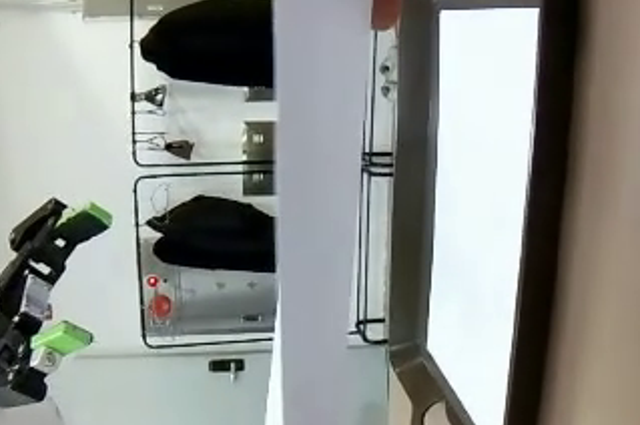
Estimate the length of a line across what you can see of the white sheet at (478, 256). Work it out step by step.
Real span ≈ 30.5 cm
Opposite edges: (472, 418), (489, 10)
Span in pixels = √((489 - 472)² + (418 - 10)²) = 408 px
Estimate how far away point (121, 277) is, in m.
4.112
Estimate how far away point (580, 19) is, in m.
0.365
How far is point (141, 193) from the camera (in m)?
3.920
